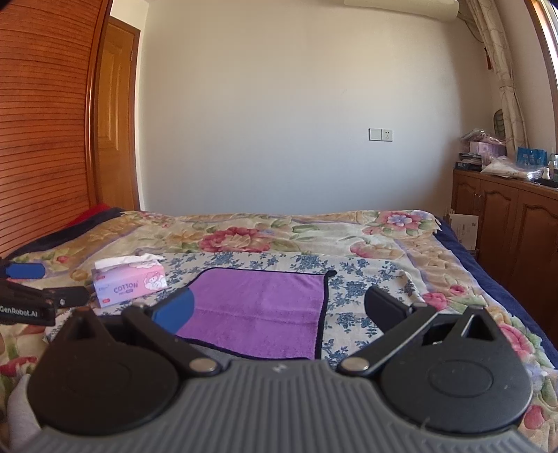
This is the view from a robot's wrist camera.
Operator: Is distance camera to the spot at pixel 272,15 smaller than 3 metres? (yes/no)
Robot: Yes.
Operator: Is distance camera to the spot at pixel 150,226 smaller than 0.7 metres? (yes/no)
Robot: No.
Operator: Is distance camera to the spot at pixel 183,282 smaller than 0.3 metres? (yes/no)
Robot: No.
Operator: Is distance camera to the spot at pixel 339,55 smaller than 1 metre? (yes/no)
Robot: No.
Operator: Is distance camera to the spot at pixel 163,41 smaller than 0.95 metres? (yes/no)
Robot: No.
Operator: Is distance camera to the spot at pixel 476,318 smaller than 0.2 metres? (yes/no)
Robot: Yes.
